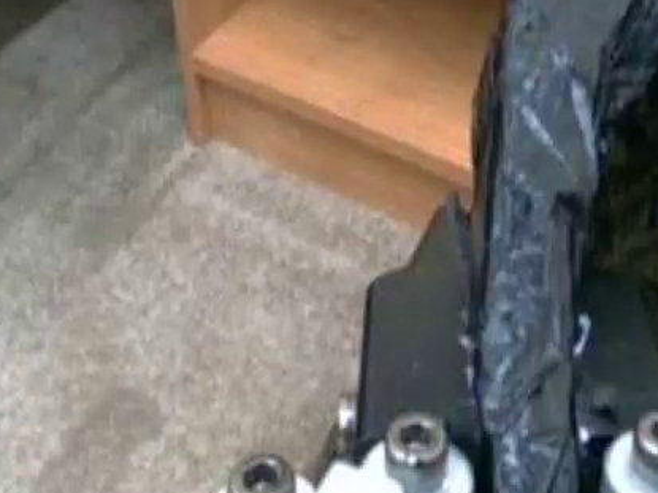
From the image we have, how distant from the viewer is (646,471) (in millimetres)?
88

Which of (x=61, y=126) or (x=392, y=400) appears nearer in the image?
(x=392, y=400)

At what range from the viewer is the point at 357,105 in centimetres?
59.1

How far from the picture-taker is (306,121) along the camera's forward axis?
0.620 metres

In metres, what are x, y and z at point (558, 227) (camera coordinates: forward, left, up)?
(0.100, -0.031, 0.002)

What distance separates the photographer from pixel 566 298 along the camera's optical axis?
9.9 cm

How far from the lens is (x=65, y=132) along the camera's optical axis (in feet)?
2.290

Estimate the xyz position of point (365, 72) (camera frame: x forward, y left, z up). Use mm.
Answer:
(616, -30, 104)

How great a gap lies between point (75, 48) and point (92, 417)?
1.175 feet

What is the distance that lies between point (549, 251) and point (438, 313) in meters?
0.022

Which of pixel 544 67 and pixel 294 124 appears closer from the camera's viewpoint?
pixel 544 67

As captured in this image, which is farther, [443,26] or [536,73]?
[443,26]

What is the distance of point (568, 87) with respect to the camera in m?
0.105

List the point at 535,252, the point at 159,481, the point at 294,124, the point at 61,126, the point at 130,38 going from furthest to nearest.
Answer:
1. the point at 130,38
2. the point at 61,126
3. the point at 294,124
4. the point at 159,481
5. the point at 535,252

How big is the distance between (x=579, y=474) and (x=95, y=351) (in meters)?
0.494

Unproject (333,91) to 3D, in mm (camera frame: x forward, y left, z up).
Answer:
(603, -5, 90)

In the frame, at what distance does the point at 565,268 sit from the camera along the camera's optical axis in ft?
0.327

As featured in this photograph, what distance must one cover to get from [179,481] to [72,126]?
31.5cm

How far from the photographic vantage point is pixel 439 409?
101 millimetres

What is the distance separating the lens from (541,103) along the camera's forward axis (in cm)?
10.5

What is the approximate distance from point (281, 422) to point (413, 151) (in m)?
0.175

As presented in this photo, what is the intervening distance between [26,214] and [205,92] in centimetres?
15.7

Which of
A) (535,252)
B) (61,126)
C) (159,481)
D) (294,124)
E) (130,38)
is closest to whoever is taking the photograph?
(535,252)
